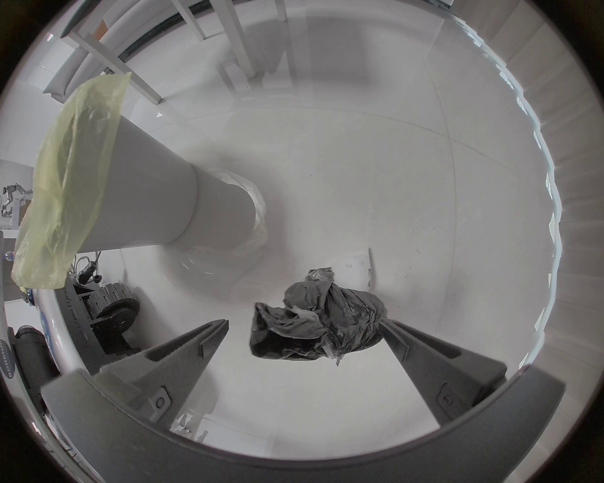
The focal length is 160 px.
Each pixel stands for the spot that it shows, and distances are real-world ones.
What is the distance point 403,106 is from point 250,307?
1.598ft

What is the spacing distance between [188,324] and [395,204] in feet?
1.478

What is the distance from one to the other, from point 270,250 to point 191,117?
14.45 inches

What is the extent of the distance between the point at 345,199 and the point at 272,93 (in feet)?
0.890

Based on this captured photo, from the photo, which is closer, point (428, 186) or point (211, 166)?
point (428, 186)

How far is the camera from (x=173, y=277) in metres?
0.275

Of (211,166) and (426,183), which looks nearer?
(426,183)

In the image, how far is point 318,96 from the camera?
9.91 inches

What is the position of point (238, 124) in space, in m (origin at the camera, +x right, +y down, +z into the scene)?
(-0.123, -0.231, 0.264)

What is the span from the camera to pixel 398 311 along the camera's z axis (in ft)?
0.785

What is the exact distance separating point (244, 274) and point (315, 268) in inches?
4.63

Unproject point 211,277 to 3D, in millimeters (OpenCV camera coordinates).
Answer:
(-162, 63, 266)

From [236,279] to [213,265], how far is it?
0.165ft

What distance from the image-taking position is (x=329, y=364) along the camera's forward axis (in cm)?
24.9

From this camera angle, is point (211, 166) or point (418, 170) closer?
point (418, 170)

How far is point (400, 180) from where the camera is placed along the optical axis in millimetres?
240

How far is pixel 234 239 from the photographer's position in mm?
263

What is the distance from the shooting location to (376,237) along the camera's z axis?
0.799 feet

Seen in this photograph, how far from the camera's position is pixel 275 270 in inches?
10.10

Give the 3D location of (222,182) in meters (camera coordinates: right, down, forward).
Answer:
(-0.142, -0.107, 0.265)

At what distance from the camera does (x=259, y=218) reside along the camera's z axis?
259mm
